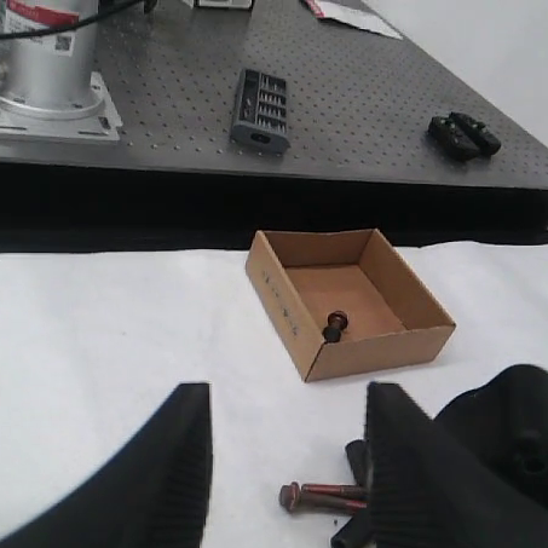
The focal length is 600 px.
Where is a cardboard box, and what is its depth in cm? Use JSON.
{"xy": [307, 275], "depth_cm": 62.7}
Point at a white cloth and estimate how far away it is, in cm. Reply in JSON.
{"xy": [35, 359], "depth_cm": 44.8}
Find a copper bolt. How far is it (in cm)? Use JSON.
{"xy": [294, 499], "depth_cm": 40.9}
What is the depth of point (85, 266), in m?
0.540
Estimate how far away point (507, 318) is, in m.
0.675
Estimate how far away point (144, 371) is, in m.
0.470
